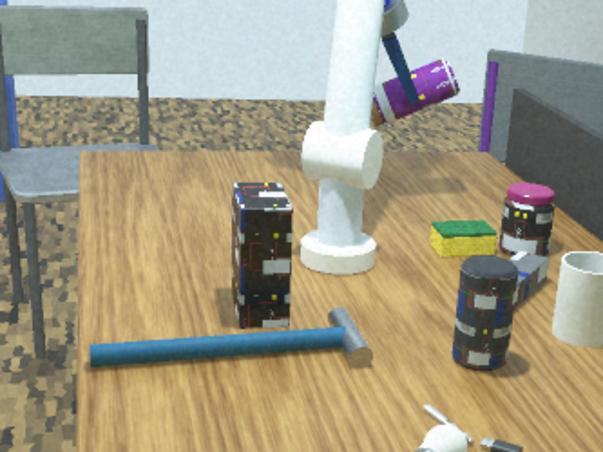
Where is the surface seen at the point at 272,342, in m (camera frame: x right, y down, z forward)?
(-0.033, 0.133, 1.145)

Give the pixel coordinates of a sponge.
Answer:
(462,237)

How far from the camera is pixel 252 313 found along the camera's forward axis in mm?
1214

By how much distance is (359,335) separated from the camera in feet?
3.78

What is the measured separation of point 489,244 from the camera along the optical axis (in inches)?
58.09

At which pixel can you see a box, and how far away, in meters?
[261,254], 1.190 meters

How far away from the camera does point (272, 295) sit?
121.0 centimetres

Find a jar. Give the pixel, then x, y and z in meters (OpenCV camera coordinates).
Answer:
(527, 219), at (0.332, -0.011, 1.445)

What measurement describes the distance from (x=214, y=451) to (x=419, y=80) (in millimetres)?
806

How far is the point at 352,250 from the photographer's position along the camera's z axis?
138.5 centimetres

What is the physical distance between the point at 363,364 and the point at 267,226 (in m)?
0.20

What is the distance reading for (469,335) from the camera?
3.661 feet

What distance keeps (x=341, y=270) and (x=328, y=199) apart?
3.87 inches

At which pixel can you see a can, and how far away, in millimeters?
(484,311), 1099 millimeters

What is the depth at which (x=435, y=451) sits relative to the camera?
0.91 metres

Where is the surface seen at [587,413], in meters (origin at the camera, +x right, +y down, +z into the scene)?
(0.308, 0.202, 1.041)

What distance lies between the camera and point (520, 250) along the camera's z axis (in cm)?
146.4
